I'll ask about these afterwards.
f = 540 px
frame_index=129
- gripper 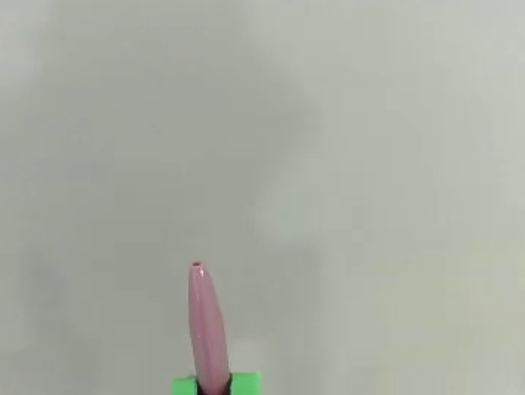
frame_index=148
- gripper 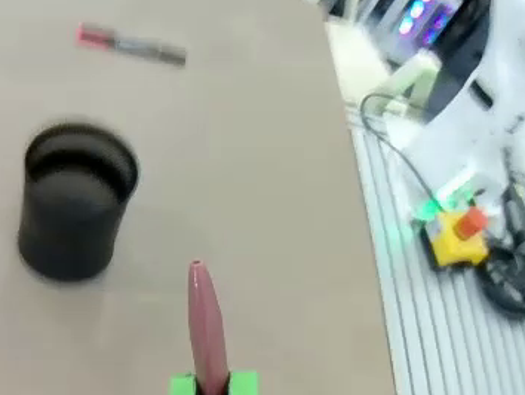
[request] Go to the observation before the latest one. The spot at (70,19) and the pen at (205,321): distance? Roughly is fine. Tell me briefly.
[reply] Around 10 centimetres, point to point.
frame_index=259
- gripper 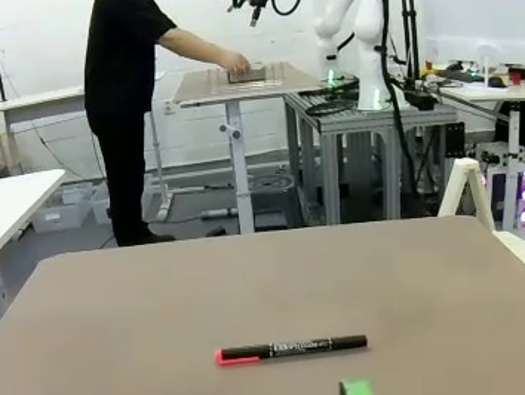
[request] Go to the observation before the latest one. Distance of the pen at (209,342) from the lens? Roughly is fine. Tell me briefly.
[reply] 13 centimetres.
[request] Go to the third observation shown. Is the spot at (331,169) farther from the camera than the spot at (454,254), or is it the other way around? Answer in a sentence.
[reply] I'd go with the spot at (331,169).
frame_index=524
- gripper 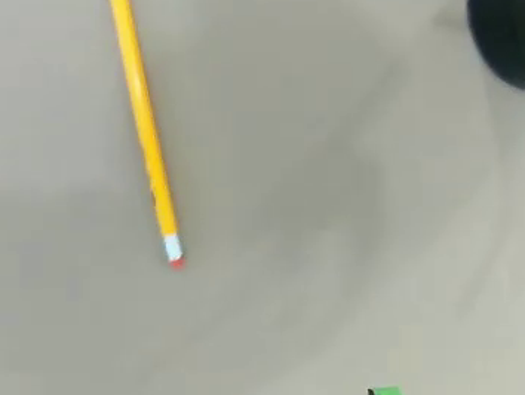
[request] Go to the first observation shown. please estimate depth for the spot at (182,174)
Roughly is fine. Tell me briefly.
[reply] About 17 centimetres.
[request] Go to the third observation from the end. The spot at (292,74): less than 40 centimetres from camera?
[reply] No.
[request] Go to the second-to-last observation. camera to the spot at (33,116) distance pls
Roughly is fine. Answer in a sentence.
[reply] The camera is 317 centimetres from the spot at (33,116).
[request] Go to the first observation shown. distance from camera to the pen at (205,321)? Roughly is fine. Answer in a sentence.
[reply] The camera is 13 centimetres from the pen at (205,321).
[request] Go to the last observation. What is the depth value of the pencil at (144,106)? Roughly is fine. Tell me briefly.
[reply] Estimated at 24 centimetres.
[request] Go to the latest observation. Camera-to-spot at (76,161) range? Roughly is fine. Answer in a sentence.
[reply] I'd say 25 centimetres.
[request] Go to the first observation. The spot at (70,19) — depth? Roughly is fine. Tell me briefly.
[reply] Around 15 centimetres.
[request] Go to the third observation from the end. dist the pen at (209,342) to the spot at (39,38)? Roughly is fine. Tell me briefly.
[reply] Around 54 centimetres, point to point.
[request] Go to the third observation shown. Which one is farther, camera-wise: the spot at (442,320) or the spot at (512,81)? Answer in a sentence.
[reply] The spot at (512,81), it's more distant.
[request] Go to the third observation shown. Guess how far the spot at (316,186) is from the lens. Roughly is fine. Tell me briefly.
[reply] Close to 269 centimetres.
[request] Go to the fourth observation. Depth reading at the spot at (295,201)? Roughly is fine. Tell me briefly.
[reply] Maybe 27 centimetres.
